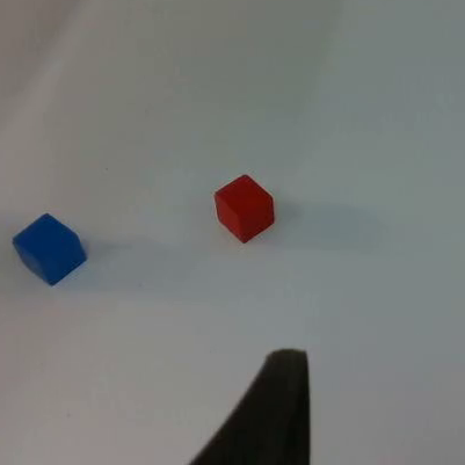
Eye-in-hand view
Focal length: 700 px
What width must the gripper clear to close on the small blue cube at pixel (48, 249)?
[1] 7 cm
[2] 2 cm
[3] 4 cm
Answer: [3]
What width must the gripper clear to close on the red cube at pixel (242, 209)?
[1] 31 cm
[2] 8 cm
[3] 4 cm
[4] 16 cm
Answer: [3]
